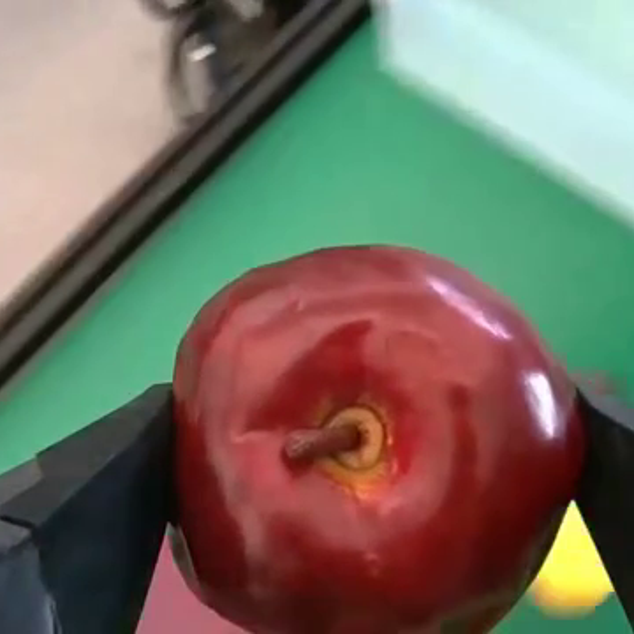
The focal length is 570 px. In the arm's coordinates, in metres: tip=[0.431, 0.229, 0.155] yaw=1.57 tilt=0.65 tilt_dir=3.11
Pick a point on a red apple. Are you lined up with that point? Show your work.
Red apple: at (377, 439)
Where the gripper would land, going straight down: (371, 422)
Offset right in the image ≈ -0.003 m
Offset up in the image ≈ -0.006 m
Image right, in the arm's axes = (cos(yaw), sin(yaw)) = (cos(1.57), sin(1.57)) = (0.001, 1.000)
Image up, in the arm's axes = (-sin(yaw), cos(yaw)) = (-1.000, 0.001)
Move = offset right × image right + offset up × image up = -0.003 × (0.001, 1.000) + (-0.006) × (-1.000, 0.001) = (0.006, -0.003) m
Goal = tip + move = (0.431, 0.229) + (0.006, -0.003) = (0.437, 0.226) m
Length of the move = √(0.006² + (-0.003)²) = 0.007 m
Lined up (within 0.02 m)? 0.007 < 0.02, so yes
